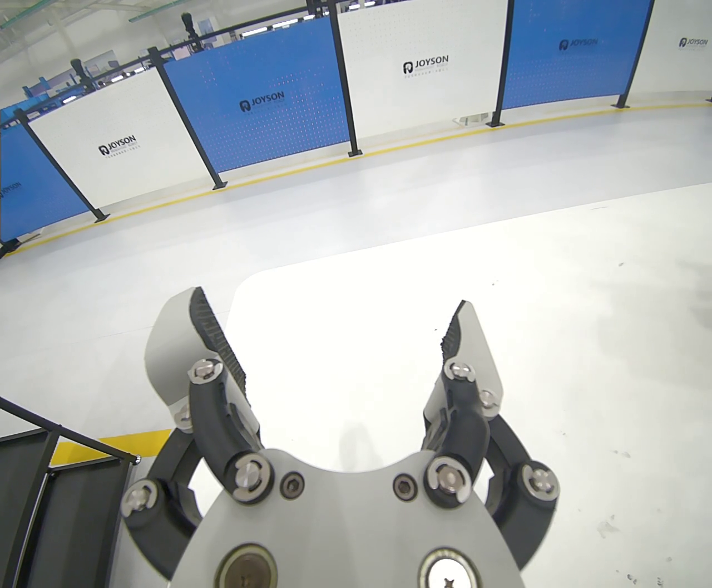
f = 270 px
[request] Quick one: depth of the spot at pixel x=350, y=155 in metres?
[reply] 2.61
[request] does the spot at pixel x=459, y=162 sit closer to the lens than the spot at pixel x=438, y=366 does
[reply] No.
[request] i need the depth for the spot at pixel x=568, y=397
[metres]
[reply] 0.25
[request] Need depth of the spot at pixel x=477, y=217 from the camera. [metres]
[reply] 1.60
[request] how far apart the spot at pixel x=568, y=397 and the spot at pixel x=477, y=217
[metres]
[reply] 1.59
[request] what is distance between the spot at pixel x=547, y=205 and the spot at pixel x=350, y=155
[metres]
[reply] 1.80
